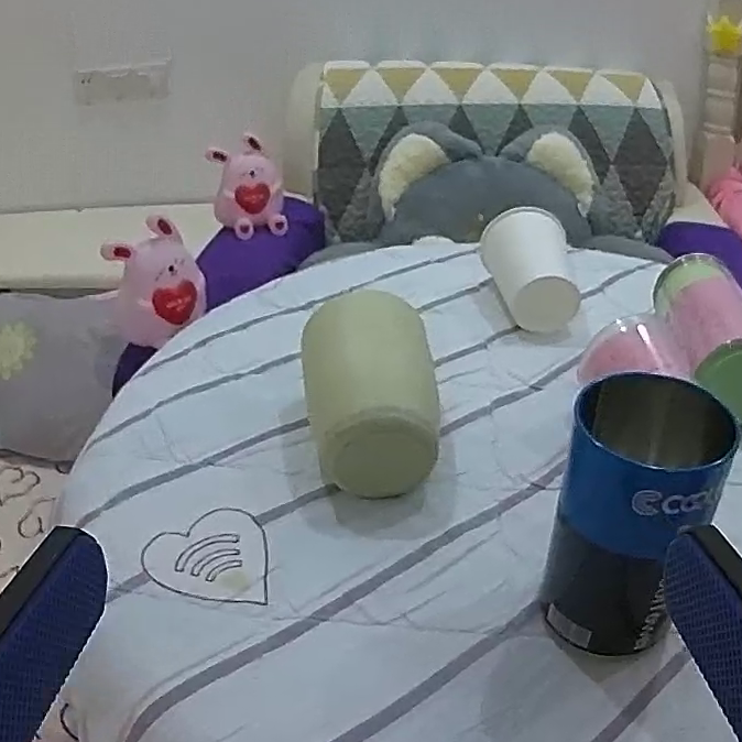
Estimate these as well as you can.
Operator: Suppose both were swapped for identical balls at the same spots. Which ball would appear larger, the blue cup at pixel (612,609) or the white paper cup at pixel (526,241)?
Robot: The blue cup.
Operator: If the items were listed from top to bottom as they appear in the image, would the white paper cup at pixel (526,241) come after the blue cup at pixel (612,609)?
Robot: No.
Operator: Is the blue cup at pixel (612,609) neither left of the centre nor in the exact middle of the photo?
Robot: Yes.
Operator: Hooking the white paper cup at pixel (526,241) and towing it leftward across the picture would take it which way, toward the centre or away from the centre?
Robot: Toward the centre.
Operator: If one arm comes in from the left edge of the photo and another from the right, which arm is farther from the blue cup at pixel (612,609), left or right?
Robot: Left.
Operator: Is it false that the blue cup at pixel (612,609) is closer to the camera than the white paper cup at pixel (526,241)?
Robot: No.
